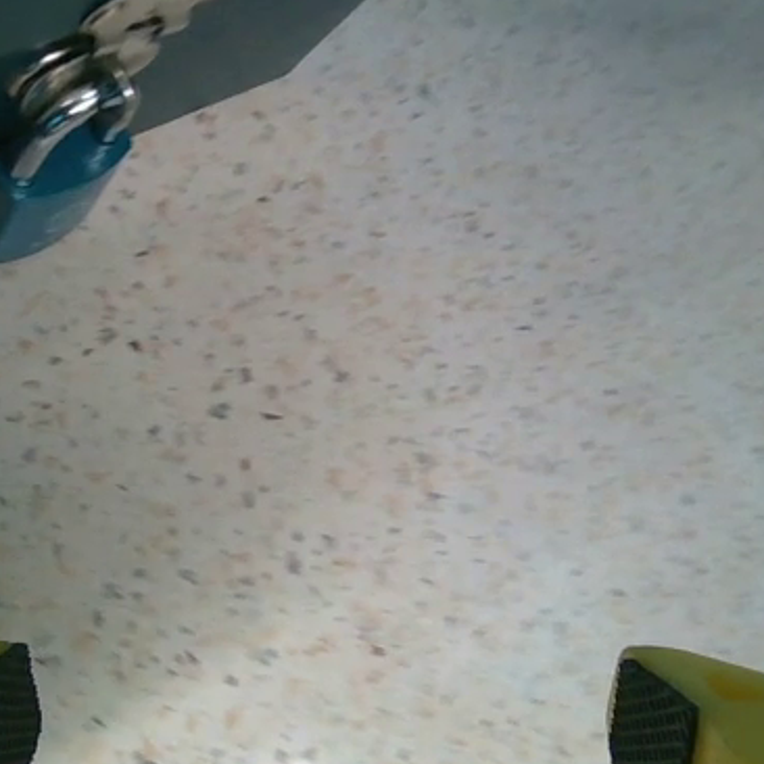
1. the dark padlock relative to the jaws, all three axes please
Estimate: 42 millimetres to the left, 45 millimetres up and 55 millimetres forward.
